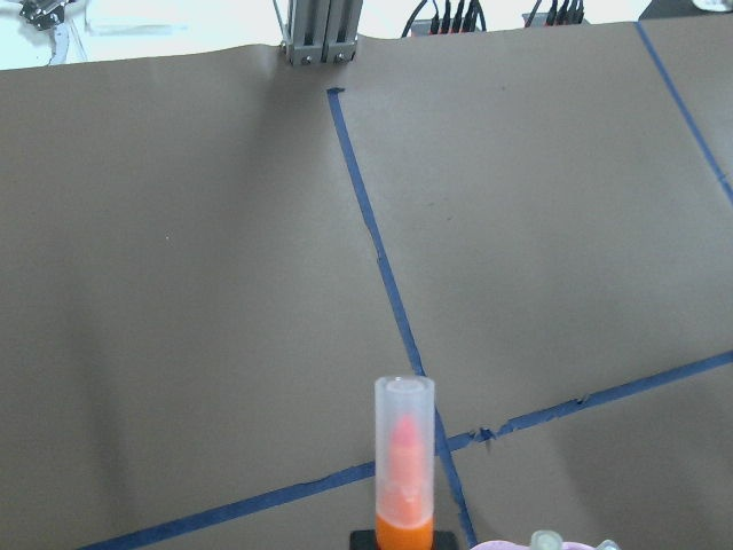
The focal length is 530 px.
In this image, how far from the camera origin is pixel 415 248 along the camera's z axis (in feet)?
1.550

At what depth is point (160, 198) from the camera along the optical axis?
0.445m

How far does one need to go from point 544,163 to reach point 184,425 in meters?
0.412

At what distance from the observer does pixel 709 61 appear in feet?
2.130

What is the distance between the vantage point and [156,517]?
0.356 m

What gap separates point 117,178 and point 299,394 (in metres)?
0.236

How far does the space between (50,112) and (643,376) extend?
56.1 cm

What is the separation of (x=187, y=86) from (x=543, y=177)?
0.352 metres

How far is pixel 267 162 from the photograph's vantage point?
0.477 meters

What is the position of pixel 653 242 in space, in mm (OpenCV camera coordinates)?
(283, -35, 526)

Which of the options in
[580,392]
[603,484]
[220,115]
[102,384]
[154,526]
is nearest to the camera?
[154,526]

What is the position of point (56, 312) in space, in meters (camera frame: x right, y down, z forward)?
(-0.230, 0.025, 0.394)

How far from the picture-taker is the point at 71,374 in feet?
1.246

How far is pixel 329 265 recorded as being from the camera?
45.0 cm

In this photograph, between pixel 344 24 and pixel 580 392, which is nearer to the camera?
pixel 580 392

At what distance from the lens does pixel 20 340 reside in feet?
1.253

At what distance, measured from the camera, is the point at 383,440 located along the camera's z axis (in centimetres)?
14.2

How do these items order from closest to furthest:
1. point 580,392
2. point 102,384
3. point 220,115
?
point 102,384 → point 580,392 → point 220,115

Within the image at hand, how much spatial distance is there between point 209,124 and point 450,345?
0.952 feet

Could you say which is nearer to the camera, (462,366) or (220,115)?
(462,366)

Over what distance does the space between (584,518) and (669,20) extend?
1.994 feet

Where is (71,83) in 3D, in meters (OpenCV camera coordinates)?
(-0.261, -0.172, 0.469)

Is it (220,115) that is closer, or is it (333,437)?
(333,437)
